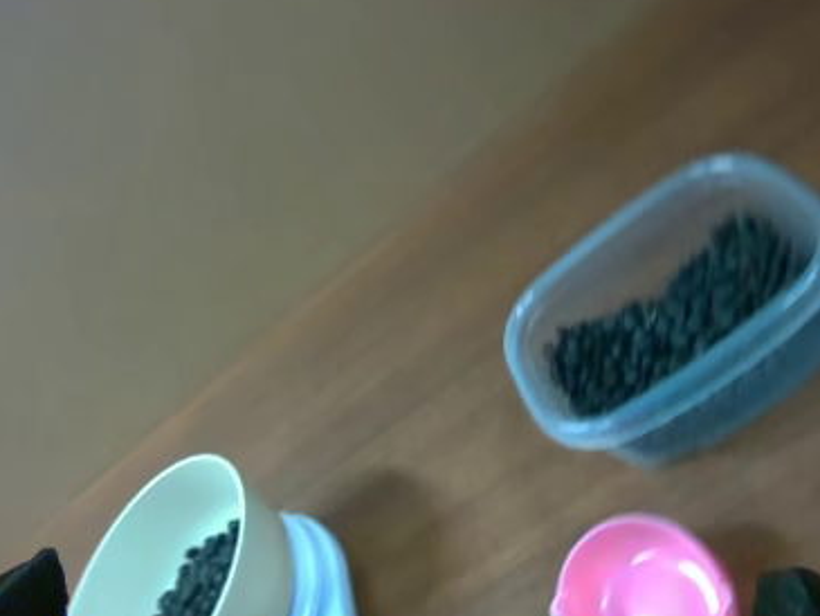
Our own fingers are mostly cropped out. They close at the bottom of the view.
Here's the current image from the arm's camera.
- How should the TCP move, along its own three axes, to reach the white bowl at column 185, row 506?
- 16.5 centimeters left, 24.8 centimeters down and 33.7 centimeters forward
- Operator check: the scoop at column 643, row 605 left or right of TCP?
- right
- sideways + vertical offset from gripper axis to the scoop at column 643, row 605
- 9.9 centimeters right and 17.3 centimeters down
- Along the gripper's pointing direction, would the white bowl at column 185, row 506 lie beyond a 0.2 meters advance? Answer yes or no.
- yes
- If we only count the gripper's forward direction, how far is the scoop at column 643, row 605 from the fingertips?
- 17.2 centimeters
